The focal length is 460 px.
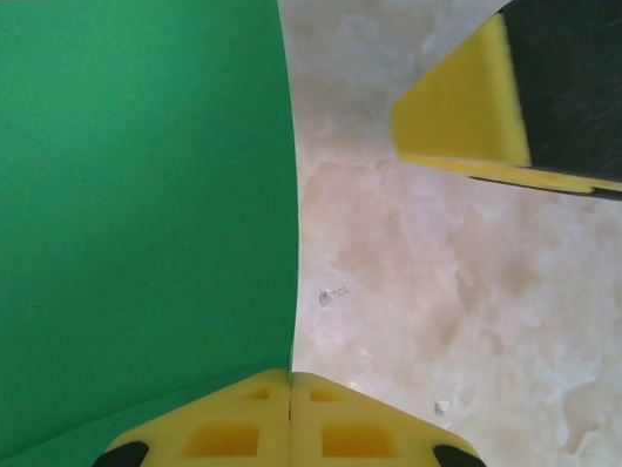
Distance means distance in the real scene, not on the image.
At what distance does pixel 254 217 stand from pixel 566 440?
0.20 m

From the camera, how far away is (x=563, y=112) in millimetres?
90

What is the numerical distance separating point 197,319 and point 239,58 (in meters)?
0.10

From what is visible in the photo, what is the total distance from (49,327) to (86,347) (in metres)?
0.01

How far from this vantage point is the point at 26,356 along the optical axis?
0.12m

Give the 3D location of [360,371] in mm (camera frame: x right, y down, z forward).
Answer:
(19, 54, 183)

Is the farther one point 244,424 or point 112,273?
point 112,273

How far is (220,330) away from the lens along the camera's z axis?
0.15 m

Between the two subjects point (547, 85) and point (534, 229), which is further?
point (534, 229)

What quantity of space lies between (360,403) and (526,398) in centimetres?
18.8

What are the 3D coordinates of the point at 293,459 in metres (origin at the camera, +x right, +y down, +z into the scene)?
(-0.002, 0.030, 0.061)

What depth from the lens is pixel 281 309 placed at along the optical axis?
0.547 ft

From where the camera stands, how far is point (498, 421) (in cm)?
21.7

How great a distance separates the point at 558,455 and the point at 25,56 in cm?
28.5

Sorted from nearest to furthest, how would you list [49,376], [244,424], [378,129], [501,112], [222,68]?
[244,424], [501,112], [49,376], [222,68], [378,129]

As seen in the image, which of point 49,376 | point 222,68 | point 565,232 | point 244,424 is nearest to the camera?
point 244,424

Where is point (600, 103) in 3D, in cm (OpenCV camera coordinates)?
(5.5, -2.5, 8.9)

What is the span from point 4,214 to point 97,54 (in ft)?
0.20

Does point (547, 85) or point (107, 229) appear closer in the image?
point (547, 85)

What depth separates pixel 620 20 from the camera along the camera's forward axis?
87mm

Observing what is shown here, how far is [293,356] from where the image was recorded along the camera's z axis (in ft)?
0.56

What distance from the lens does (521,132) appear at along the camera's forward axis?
92 millimetres

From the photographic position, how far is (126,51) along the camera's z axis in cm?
15.5
